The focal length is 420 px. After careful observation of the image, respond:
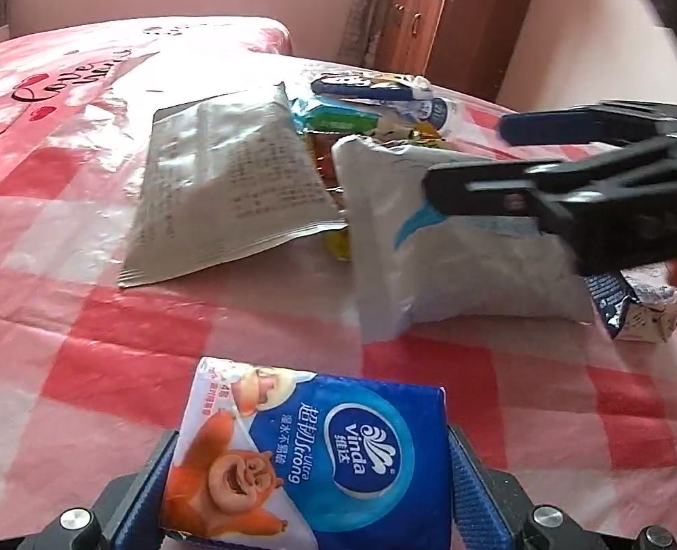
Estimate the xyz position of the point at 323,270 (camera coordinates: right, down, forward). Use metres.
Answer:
(-0.006, -0.002, 0.184)

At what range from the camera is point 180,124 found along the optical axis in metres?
0.217

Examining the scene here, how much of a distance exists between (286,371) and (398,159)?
0.311 ft

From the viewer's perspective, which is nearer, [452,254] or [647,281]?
[452,254]

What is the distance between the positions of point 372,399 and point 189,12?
2.626 meters

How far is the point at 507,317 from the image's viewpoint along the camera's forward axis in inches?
7.37

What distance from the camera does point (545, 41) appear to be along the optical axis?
1.103 meters

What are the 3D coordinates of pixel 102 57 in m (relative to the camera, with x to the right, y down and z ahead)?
(-0.517, -0.514, 0.740)

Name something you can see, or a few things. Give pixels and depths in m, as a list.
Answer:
- grey bag (226, 188): 0.175 m
- white pouch (462, 253): 0.166 m
- dark carton (640, 308): 0.182 m
- checked cloth (11, 319): 0.132 m
- tissue pack (313, 470): 0.093 m

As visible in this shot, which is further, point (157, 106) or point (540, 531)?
point (157, 106)

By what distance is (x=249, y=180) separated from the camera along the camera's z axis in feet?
0.581

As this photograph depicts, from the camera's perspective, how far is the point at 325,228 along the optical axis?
16.9 centimetres

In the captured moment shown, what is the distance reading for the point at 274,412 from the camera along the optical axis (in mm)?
103

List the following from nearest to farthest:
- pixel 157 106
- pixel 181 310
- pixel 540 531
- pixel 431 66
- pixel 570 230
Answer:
1. pixel 540 531
2. pixel 570 230
3. pixel 181 310
4. pixel 157 106
5. pixel 431 66

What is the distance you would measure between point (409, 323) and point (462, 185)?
0.061 m

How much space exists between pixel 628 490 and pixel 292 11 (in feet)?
8.484

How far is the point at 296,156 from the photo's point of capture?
18.5 centimetres

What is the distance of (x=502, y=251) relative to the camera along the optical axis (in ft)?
0.562
